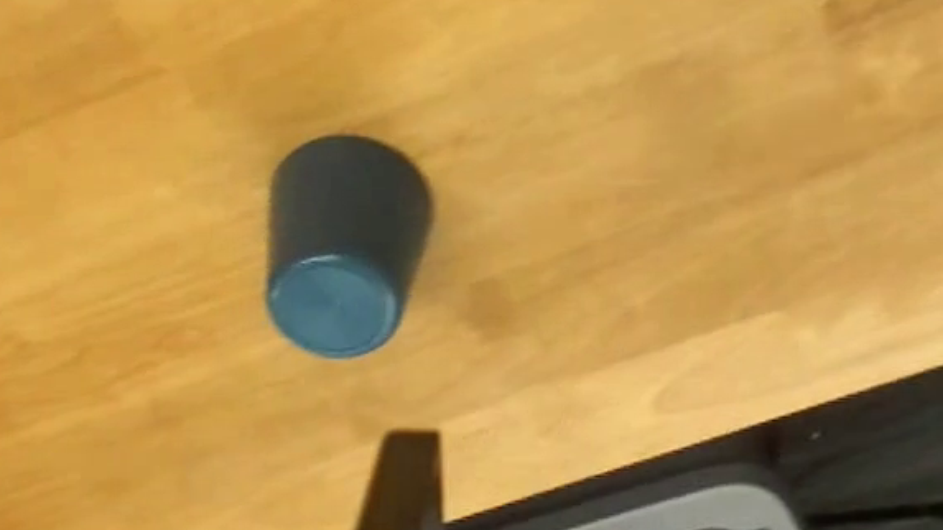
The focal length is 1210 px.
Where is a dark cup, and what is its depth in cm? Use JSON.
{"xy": [346, 188], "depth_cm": 52.3}
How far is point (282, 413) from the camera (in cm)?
64.7
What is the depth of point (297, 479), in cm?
67.6
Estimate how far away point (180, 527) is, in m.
0.697
